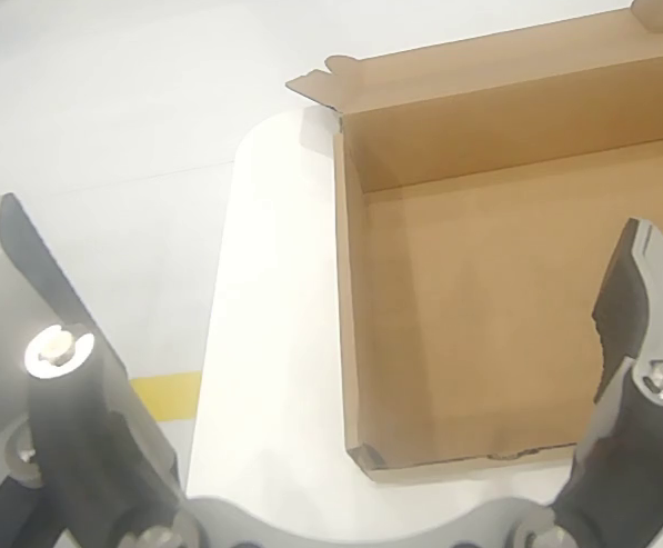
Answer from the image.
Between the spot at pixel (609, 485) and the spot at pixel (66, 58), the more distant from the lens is the spot at pixel (66, 58).
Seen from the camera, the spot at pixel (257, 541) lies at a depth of 7 cm.
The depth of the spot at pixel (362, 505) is 30 cm.
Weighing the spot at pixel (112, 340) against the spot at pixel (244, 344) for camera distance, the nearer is the spot at pixel (244, 344).
